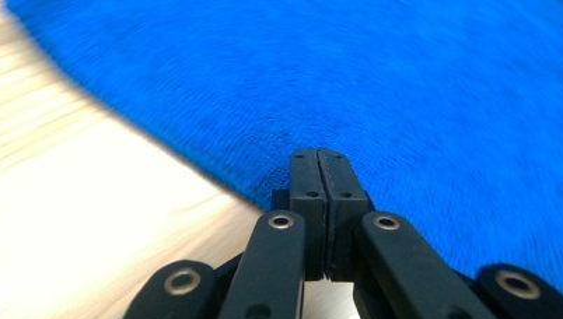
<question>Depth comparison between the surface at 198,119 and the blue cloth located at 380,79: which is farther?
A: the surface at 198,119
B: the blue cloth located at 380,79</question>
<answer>B</answer>
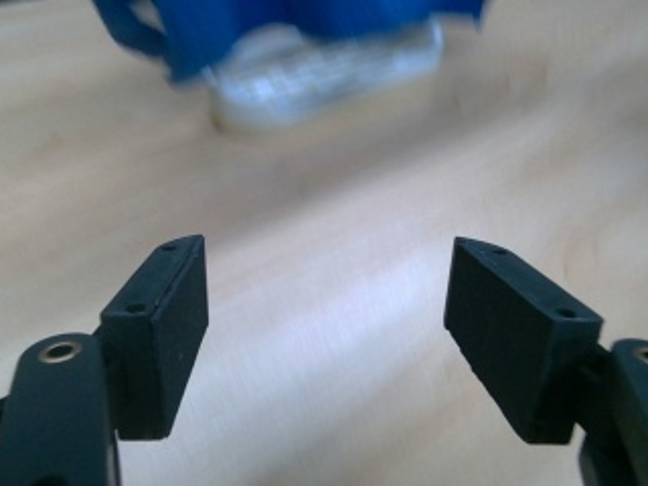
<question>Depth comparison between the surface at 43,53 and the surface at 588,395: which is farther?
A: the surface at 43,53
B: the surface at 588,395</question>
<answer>A</answer>
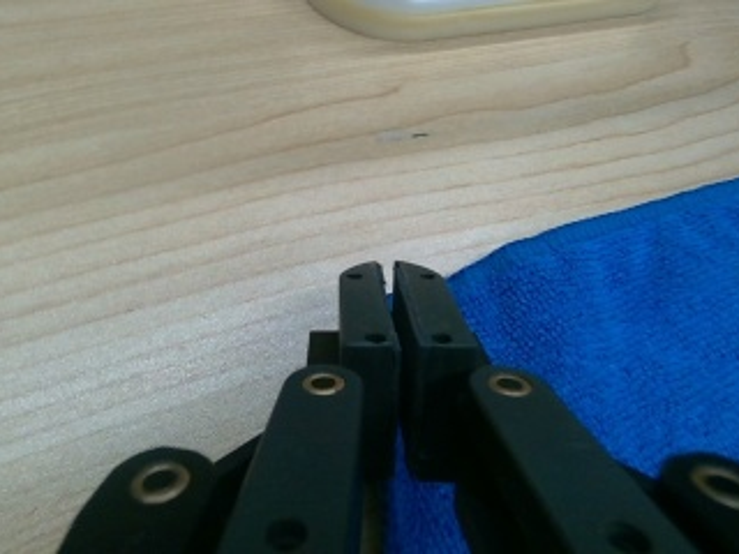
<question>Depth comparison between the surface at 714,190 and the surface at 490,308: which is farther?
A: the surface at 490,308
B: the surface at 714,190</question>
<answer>B</answer>
